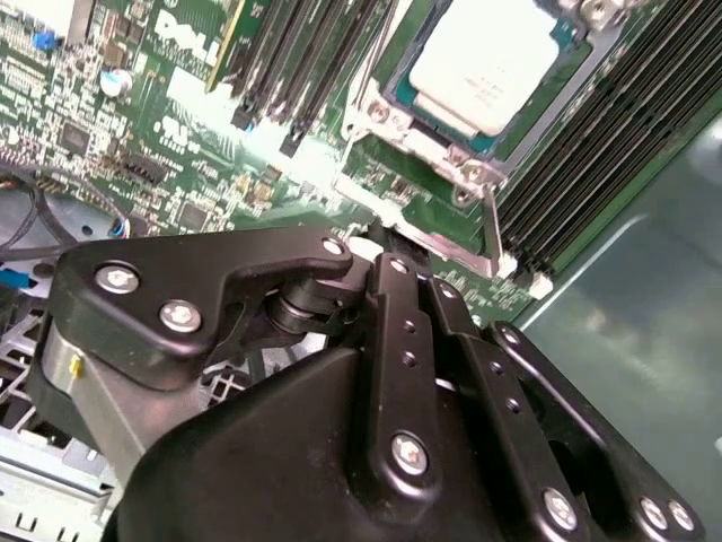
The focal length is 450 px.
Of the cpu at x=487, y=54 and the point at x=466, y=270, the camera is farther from the point at x=466, y=270.
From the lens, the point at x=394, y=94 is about 17.3 centimetres away.
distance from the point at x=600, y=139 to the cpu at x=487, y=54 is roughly 6.0 centimetres
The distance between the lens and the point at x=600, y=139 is 17.9 centimetres.
